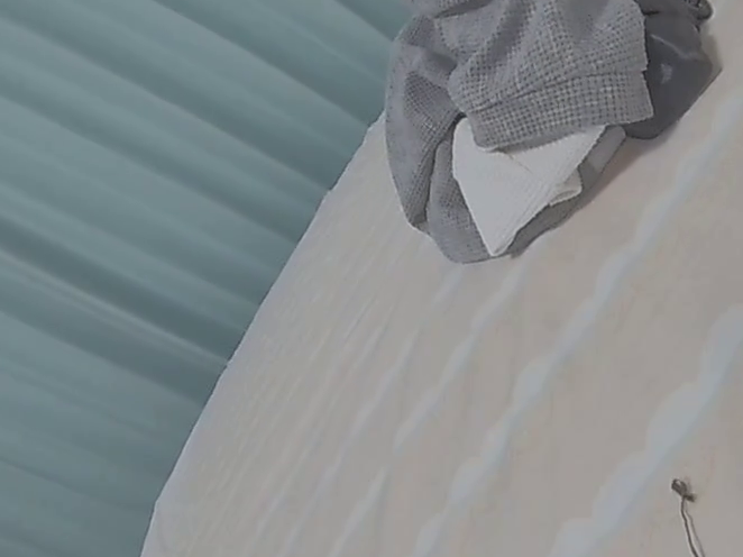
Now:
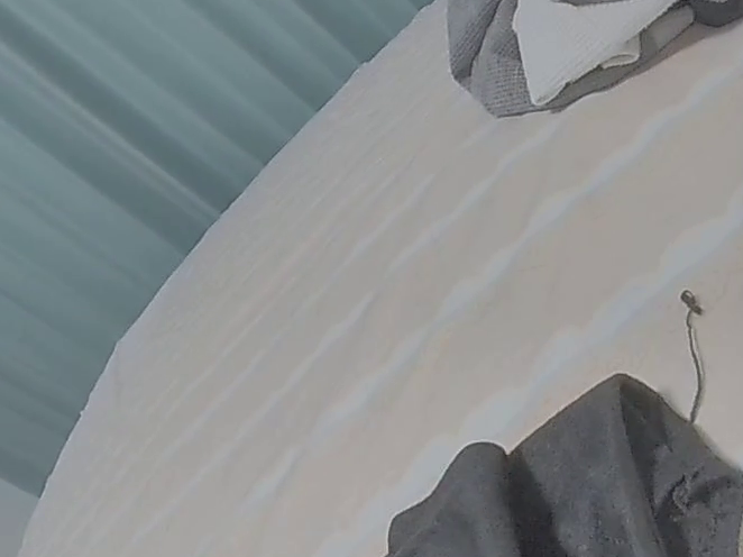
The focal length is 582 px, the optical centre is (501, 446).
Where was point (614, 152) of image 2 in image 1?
[580, 306]
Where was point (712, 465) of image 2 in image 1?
out of view
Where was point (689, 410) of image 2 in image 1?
out of view
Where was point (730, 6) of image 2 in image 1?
[657, 118]
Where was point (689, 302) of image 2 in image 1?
[681, 489]
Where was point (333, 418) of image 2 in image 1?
out of view
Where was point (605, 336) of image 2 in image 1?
[610, 526]
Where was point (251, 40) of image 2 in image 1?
[216, 190]
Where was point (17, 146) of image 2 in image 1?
[17, 333]
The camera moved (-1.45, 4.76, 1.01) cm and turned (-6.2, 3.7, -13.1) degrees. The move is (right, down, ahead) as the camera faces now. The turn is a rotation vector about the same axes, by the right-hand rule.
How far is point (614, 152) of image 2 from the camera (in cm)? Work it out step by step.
In image 1: (580, 306)
Lens distortion: too large to triangulate
Depth by eye ≈ 23.4 cm
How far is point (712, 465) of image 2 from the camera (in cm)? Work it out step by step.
In image 1: out of view, so can't triangulate
Depth by eye ≈ 12.9 cm
